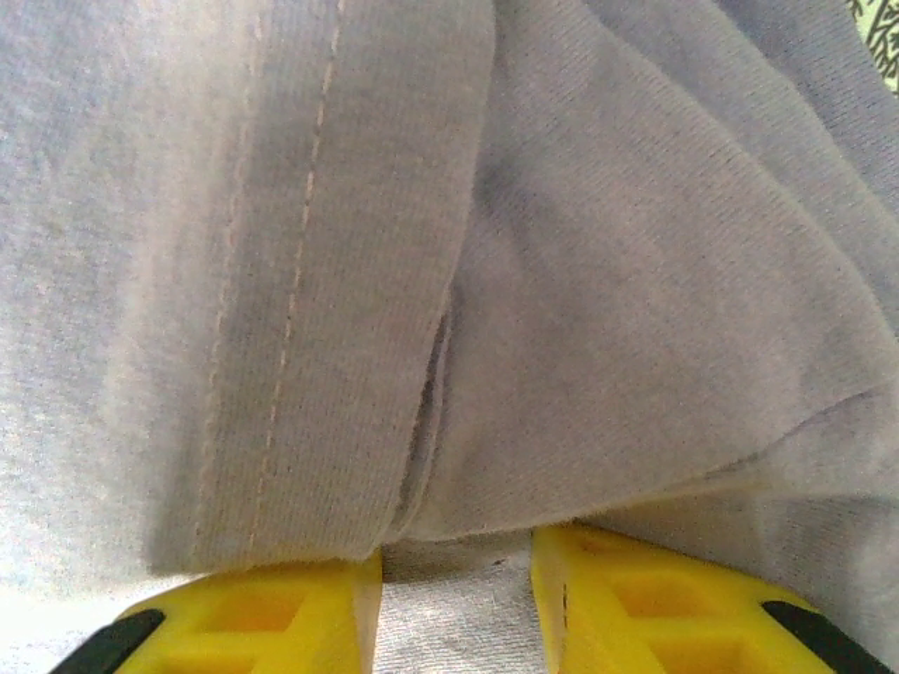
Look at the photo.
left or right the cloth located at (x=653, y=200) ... right
